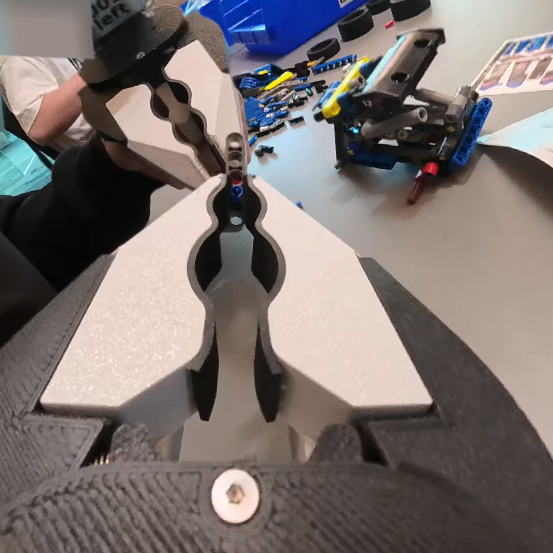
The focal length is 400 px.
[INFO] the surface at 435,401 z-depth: 7.2cm
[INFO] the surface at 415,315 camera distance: 8.5cm
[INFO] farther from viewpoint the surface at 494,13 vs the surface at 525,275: The surface at 494,13
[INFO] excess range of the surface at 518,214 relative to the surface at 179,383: 13.6cm
